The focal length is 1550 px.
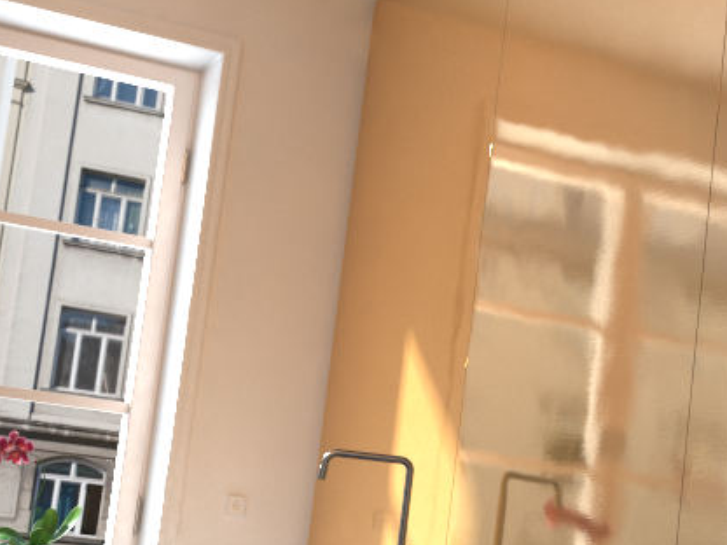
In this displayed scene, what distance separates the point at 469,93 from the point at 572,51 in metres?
0.60

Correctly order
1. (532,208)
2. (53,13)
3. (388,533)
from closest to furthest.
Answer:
(532,208)
(388,533)
(53,13)

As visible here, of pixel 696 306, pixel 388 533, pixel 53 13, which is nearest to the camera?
pixel 696 306

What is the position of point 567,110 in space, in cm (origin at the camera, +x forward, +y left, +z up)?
(365, -48, 38)

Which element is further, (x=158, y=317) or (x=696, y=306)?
(x=158, y=317)

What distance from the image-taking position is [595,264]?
339 centimetres

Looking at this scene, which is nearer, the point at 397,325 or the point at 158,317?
the point at 397,325

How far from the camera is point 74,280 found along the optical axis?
173 feet

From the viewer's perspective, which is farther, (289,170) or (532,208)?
(289,170)

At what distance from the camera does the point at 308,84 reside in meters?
5.02

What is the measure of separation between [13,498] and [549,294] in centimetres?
4921

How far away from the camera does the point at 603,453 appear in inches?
126

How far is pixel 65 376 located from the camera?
51.9 meters

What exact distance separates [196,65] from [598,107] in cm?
193

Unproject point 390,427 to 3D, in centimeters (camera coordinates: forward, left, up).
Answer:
(436, -8, -44)

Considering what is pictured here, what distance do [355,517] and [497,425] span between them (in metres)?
0.92

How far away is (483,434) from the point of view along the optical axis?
3775 millimetres

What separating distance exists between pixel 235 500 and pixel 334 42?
1501mm

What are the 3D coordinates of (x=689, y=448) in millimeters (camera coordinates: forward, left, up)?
(2895, -621, -335)

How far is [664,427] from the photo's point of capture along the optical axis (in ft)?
9.82

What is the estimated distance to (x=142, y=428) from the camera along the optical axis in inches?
194

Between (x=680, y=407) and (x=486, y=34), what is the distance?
5.13 feet

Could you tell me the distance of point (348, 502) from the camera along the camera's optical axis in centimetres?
457
